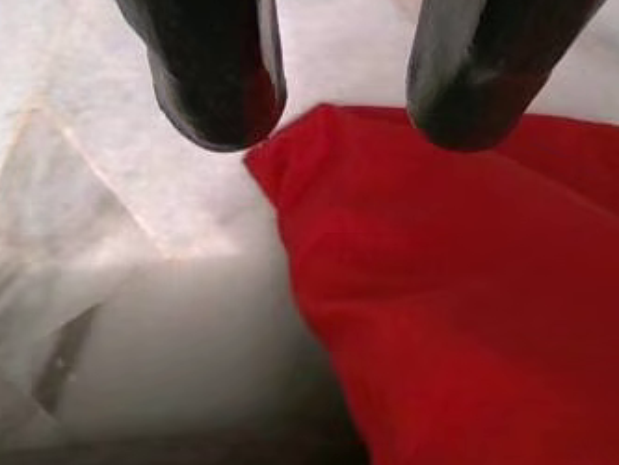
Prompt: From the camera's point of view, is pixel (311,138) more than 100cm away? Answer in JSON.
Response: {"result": false}

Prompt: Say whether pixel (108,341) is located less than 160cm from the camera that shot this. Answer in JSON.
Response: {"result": true}

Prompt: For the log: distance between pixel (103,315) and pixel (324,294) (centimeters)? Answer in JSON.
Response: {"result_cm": 25.0}

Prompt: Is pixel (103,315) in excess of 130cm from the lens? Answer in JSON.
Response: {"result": false}

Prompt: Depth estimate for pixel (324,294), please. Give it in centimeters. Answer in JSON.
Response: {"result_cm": 49.2}

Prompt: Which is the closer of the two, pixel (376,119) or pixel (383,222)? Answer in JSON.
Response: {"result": "pixel (383,222)"}

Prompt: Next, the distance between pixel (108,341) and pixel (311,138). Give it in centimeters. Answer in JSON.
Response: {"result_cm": 25.2}

